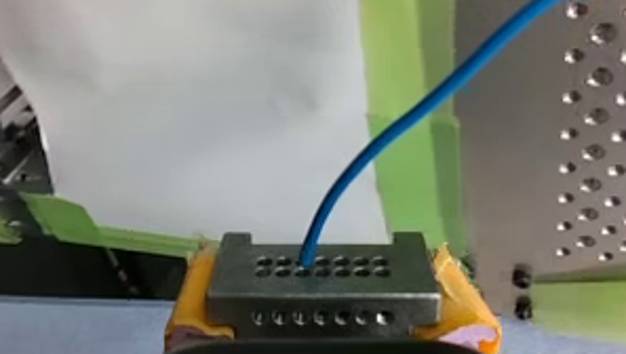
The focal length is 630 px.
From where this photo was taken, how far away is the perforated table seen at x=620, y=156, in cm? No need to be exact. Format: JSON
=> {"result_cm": 28}
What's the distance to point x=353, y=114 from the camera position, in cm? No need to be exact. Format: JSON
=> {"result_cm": 31}
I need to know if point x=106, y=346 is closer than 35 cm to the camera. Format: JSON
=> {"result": false}
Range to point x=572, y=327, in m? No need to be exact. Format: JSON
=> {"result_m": 0.36}
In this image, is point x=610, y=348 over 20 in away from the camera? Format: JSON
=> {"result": false}
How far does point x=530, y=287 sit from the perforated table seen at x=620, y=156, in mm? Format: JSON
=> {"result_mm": 108}
